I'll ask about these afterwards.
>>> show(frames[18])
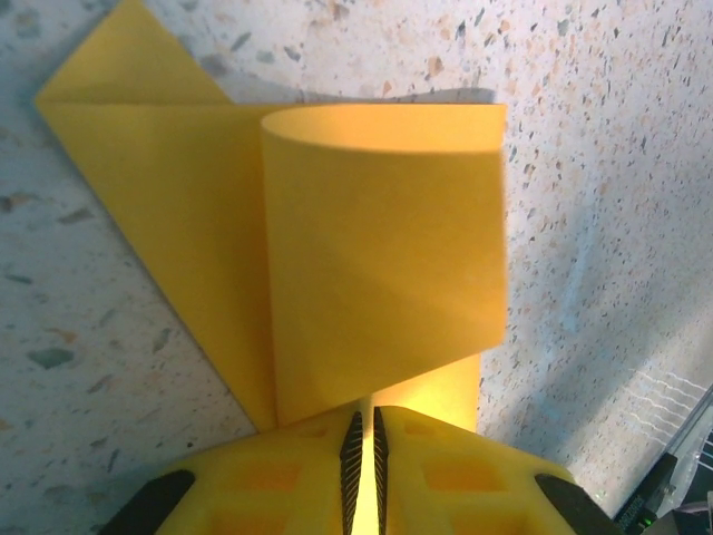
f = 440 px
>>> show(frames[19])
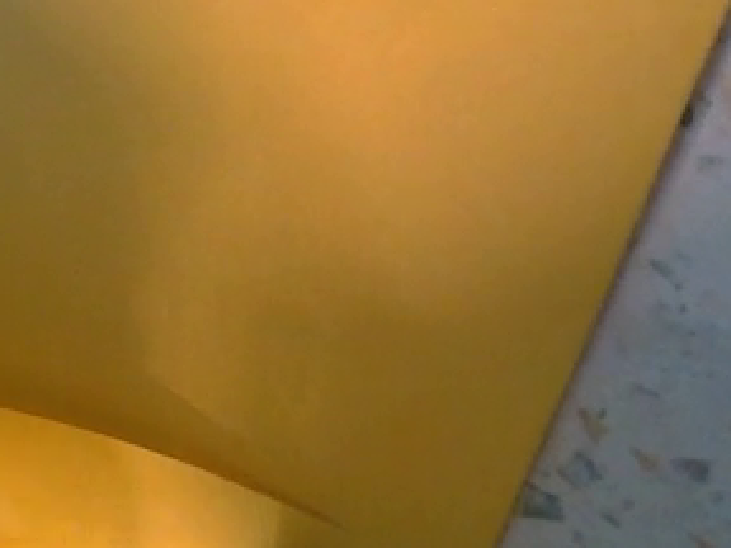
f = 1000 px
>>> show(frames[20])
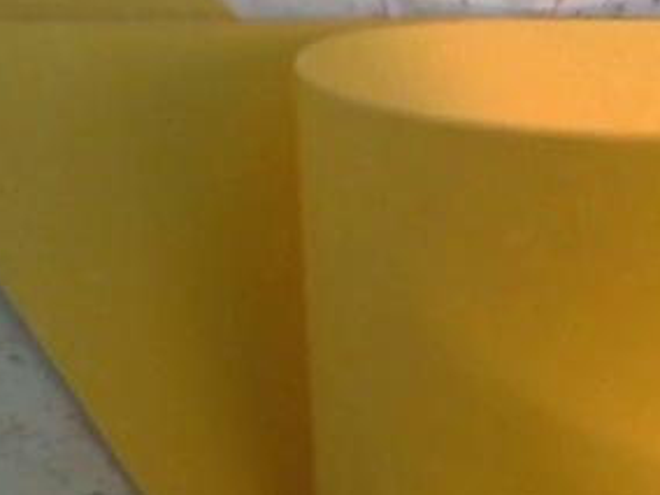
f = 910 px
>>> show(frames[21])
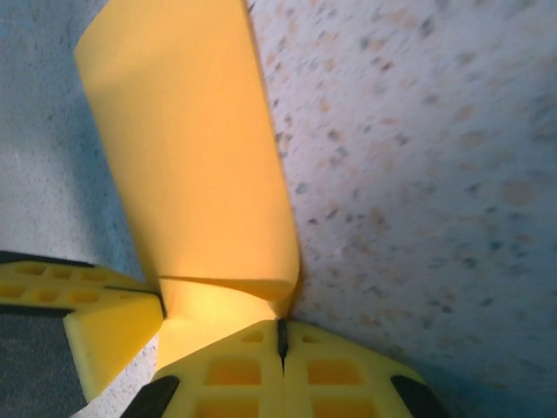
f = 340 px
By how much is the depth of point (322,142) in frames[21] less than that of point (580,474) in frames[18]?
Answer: 16cm
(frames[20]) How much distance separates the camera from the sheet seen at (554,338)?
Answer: roughly 8cm
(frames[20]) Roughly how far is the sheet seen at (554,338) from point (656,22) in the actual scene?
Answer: roughly 3cm
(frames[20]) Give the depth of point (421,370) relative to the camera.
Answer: roughly 7cm
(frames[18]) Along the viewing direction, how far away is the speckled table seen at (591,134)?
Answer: roughly 12cm
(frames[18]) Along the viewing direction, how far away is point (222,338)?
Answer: roughly 6cm
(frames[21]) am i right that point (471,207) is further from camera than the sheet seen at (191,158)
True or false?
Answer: false
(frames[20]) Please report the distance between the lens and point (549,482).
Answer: roughly 8cm
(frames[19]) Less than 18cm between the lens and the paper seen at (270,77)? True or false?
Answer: true
